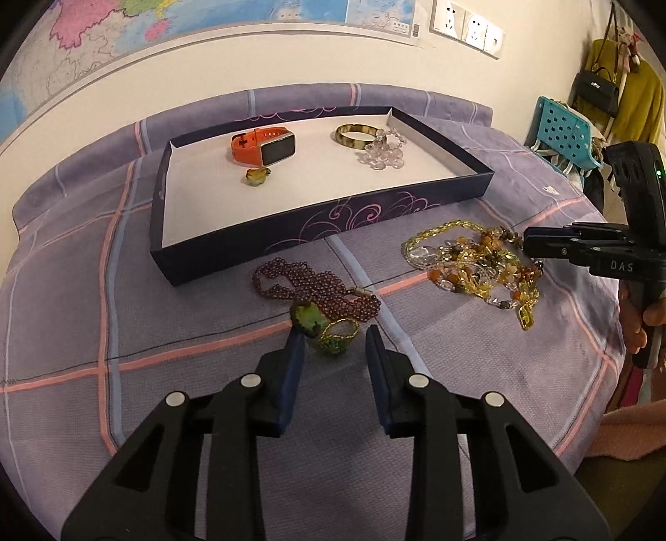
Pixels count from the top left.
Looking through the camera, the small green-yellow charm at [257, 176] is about 199 mm away.
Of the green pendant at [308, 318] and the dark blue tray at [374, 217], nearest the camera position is the green pendant.
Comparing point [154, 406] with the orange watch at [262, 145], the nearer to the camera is point [154, 406].
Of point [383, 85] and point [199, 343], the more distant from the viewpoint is point [383, 85].
